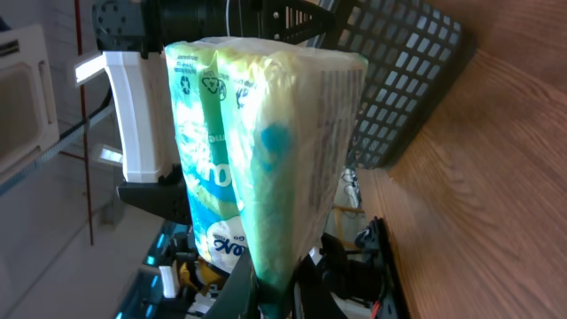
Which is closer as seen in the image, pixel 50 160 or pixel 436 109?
pixel 436 109

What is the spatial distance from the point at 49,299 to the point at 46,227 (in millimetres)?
1132

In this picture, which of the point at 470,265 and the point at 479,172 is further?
the point at 479,172

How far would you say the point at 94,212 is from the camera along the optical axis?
4558 millimetres

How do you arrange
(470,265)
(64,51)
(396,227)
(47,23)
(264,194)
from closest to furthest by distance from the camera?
(264,194)
(470,265)
(396,227)
(47,23)
(64,51)

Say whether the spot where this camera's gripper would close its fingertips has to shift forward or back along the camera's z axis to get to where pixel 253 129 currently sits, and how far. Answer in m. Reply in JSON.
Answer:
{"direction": "back", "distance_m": 0.036}

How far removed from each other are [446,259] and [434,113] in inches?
11.23

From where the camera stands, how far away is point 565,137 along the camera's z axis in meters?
0.32

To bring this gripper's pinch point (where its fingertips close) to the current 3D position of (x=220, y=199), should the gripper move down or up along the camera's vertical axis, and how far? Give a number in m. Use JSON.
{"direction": "up", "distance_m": 0.021}

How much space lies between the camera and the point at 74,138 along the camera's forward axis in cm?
383.5

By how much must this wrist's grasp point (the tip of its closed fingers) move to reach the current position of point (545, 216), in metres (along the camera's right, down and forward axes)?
(0.289, 0.029, 0.216)

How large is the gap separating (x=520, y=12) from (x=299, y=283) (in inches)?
22.78

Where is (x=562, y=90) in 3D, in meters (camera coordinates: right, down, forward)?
(0.335, -0.080, 0.340)

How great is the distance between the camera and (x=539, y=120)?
13.92 inches

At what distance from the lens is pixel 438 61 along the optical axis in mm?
518

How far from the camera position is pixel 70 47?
3511 millimetres

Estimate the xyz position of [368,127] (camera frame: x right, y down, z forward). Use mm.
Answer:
(179, -64, 591)

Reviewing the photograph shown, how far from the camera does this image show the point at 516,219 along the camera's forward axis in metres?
0.34

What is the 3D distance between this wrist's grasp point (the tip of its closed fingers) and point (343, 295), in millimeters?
486

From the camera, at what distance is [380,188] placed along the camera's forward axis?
674 millimetres

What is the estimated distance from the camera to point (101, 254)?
15.975ft

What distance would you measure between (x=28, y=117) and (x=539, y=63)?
10.747 feet

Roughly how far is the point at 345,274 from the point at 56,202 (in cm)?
465.1

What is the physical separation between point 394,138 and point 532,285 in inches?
14.10

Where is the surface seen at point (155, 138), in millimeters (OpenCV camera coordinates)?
(-179, -28, 408)

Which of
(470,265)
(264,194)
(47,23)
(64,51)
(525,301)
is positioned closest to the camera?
(264,194)

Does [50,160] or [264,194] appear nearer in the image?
[264,194]
